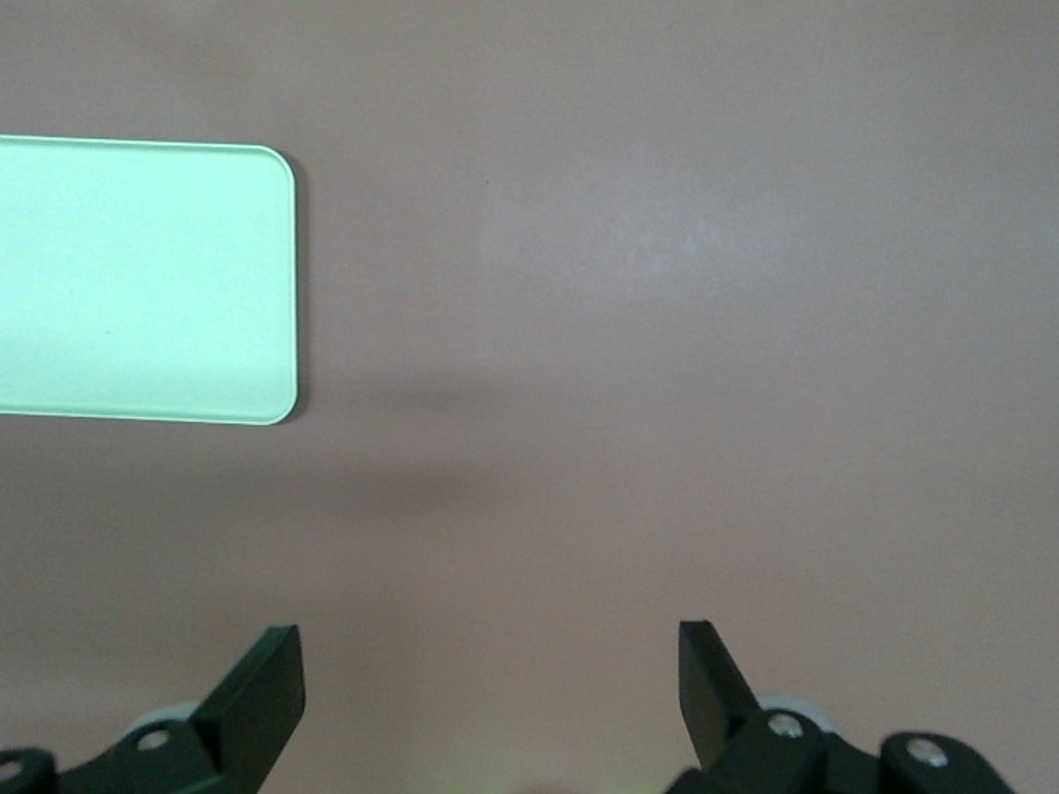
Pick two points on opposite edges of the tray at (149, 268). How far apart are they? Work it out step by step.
True span ≈ 26.5 cm
Edges: (148, 143), (148, 417)
Span in pixels = 417 - 143 = 274 px
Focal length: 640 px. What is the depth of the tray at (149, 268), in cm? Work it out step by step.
Distance from the camera = focal length · true span / span in pixels = 640 · 26.5 / 274 = 61.9 cm
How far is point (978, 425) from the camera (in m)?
0.62
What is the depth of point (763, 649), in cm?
66.5
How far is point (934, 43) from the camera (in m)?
0.57
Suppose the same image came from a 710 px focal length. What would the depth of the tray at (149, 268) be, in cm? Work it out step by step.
Distance from the camera = focal length · true span / span in pixels = 710 · 26.5 / 274 = 68.7 cm
